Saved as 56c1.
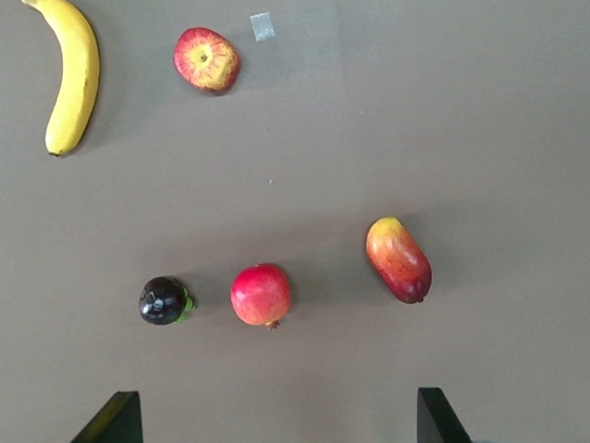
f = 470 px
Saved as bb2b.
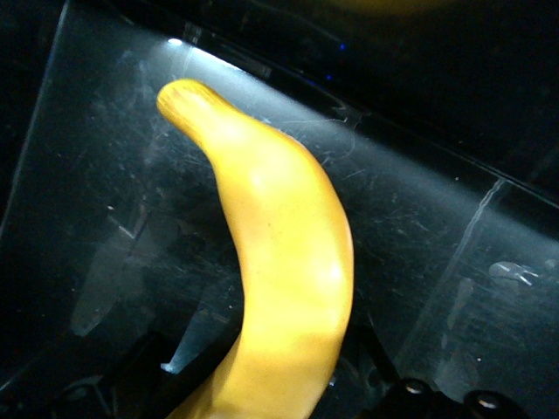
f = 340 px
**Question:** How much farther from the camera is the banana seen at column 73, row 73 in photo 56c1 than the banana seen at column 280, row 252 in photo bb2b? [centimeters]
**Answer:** 46.0cm

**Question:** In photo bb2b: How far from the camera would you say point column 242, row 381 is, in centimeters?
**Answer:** around 11.2cm

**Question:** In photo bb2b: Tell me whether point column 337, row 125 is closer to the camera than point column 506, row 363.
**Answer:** yes

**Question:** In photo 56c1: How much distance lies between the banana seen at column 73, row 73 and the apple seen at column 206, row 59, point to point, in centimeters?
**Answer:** around 16.9cm

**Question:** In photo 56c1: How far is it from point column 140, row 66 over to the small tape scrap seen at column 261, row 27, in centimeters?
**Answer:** around 15.9cm

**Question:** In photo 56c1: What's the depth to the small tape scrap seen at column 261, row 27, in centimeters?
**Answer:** around 57.6cm

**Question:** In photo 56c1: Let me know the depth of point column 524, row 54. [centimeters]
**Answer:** around 57.5cm

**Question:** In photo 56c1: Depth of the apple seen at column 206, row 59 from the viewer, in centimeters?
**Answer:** around 52.9cm

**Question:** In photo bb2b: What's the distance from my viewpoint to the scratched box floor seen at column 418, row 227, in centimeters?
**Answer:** around 13.2cm

